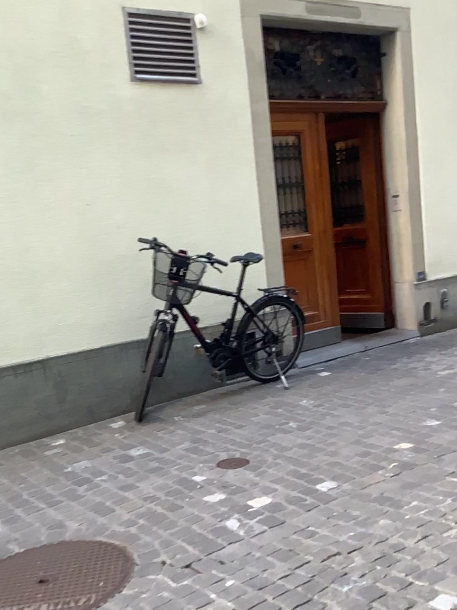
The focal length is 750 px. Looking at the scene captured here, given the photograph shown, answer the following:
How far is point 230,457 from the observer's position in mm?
4226

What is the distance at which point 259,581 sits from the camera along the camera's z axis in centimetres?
276

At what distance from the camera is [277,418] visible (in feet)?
16.0

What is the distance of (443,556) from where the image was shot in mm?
2744

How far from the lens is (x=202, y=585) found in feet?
9.18

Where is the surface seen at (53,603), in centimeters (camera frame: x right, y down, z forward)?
(-66, 113, 283)

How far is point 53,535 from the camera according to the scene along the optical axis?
3438 mm

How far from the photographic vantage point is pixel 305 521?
10.7 ft

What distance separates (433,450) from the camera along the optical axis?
3999mm

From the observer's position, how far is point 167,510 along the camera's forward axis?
359cm

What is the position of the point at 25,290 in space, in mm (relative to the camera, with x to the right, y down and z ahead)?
(-1338, -94, 5021)
